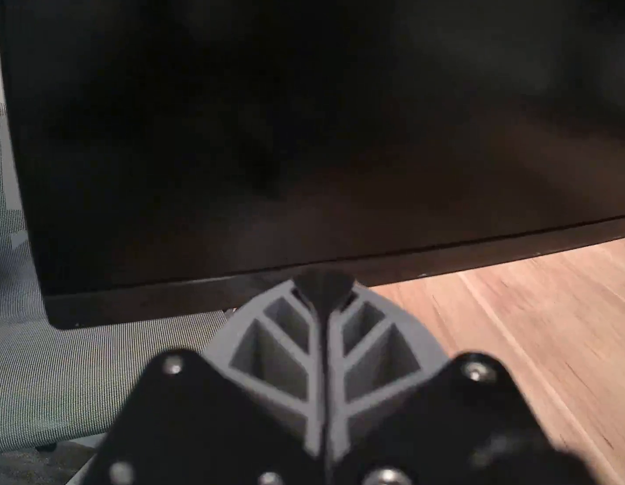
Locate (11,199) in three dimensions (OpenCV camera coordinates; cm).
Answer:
(-66.9, -7.9, 89.2)

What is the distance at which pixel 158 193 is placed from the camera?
111mm

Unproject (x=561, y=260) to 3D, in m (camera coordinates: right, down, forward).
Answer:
(0.391, 0.037, 0.651)

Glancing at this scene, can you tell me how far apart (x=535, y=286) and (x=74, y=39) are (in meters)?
0.625

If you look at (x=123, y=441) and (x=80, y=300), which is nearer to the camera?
(x=123, y=441)

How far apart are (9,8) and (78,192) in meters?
0.046

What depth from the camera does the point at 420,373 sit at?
8.1cm

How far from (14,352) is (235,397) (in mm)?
879

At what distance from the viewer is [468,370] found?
0.250 ft

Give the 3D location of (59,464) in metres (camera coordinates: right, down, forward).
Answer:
(-0.676, 0.612, 1.118)

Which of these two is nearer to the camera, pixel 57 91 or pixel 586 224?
pixel 57 91

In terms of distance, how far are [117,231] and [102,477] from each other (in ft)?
0.229

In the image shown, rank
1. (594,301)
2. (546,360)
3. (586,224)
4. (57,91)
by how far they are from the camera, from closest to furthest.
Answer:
(57,91)
(586,224)
(546,360)
(594,301)

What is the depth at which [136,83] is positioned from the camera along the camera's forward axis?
95 millimetres

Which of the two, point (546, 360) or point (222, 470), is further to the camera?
point (546, 360)

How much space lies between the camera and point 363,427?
0.073 m

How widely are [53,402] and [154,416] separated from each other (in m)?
0.753

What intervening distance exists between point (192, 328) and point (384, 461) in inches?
34.58

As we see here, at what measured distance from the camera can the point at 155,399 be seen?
72 millimetres

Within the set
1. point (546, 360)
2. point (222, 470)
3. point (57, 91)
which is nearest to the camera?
point (222, 470)

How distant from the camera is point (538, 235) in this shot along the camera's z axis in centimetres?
18.3

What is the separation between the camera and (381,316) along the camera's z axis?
0.100m

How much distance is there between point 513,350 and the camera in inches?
18.17
